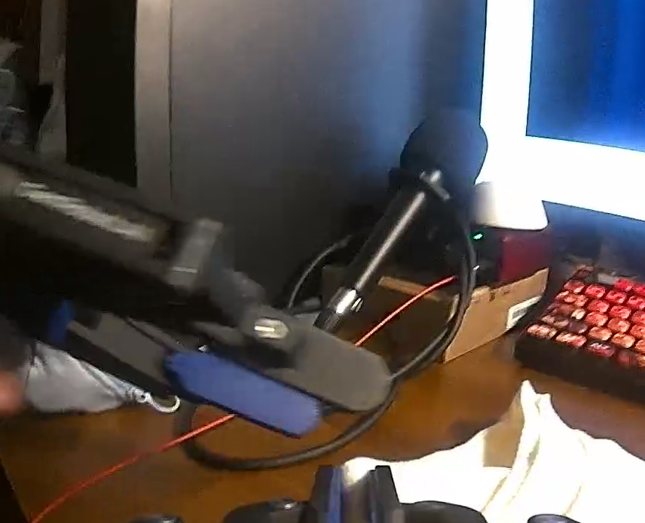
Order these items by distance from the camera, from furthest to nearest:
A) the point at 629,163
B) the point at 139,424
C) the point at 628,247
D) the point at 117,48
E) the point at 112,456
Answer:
1. the point at 628,247
2. the point at 629,163
3. the point at 117,48
4. the point at 139,424
5. the point at 112,456

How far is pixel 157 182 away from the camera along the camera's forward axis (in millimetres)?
379

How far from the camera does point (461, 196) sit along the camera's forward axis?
44.0 centimetres

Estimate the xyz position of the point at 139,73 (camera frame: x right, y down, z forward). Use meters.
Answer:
(-0.123, -0.131, 0.352)

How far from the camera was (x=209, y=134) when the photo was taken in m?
0.397

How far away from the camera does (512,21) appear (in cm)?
48.7

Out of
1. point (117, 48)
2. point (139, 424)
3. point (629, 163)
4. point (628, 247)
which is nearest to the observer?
point (139, 424)

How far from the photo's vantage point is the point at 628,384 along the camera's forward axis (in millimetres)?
334

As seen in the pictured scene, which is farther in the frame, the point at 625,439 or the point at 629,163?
the point at 629,163

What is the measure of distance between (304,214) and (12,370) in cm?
33.3

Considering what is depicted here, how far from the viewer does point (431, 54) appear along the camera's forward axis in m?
0.532

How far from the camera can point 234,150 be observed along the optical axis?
0.415 meters

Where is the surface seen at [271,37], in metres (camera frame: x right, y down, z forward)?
(-0.041, -0.177, 0.413)

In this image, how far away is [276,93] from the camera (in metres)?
0.427

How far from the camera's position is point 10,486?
0.813 feet

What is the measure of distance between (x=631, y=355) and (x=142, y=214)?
0.349 m

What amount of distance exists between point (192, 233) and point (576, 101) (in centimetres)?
44.4

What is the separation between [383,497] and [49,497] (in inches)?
8.62

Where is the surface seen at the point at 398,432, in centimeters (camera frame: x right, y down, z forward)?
(4.3, 9.8, 30.9)

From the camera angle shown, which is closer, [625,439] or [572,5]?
[625,439]

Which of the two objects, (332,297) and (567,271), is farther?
(567,271)

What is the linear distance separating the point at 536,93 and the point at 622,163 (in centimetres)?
10.6

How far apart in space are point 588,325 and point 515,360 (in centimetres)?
6.4
